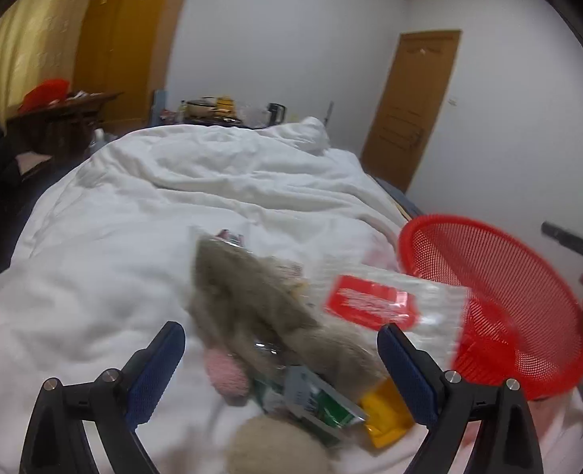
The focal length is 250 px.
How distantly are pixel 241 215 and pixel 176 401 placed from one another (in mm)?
332

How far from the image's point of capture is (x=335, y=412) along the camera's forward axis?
12.7 centimetres

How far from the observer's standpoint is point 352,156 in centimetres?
110.5

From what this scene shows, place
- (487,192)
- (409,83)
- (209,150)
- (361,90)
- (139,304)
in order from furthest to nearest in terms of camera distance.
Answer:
(361,90) → (409,83) → (487,192) → (209,150) → (139,304)

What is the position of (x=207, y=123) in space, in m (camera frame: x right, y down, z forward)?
(-0.690, -0.960, 1.813)

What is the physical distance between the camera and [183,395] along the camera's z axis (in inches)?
5.21

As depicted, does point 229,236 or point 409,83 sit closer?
point 229,236

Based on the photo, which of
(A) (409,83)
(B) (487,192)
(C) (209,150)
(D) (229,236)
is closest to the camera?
(D) (229,236)

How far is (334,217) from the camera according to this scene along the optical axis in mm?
441

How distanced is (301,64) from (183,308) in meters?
2.552

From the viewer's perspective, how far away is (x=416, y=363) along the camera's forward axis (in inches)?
2.85

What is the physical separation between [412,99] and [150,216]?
94.59 inches

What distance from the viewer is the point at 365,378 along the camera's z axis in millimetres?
135

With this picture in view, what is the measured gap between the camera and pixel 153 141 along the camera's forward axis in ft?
2.016

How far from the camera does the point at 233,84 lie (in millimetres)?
2025

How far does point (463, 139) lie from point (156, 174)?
1.871 meters

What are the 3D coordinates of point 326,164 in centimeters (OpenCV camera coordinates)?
(10.3, -21.6, 69.8)

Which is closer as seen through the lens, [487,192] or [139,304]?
[139,304]

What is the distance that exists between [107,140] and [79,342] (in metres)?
1.723

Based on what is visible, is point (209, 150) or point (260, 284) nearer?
point (260, 284)

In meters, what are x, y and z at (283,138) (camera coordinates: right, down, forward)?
(-0.023, -0.313, 0.737)

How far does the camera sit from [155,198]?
41.2 centimetres

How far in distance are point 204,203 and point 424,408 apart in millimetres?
440
